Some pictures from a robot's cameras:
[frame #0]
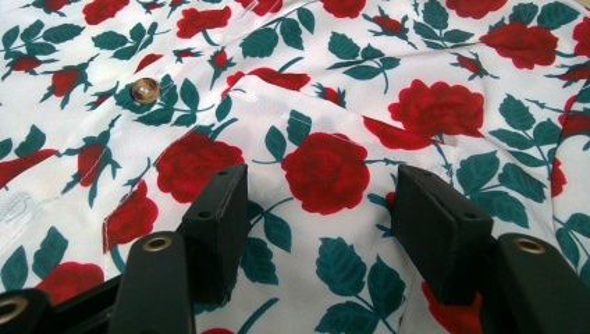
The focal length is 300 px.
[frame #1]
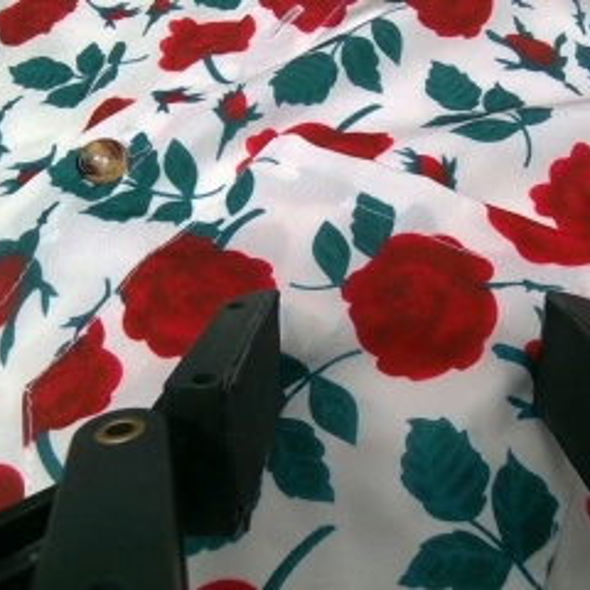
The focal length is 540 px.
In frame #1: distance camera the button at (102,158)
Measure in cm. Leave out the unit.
13.5
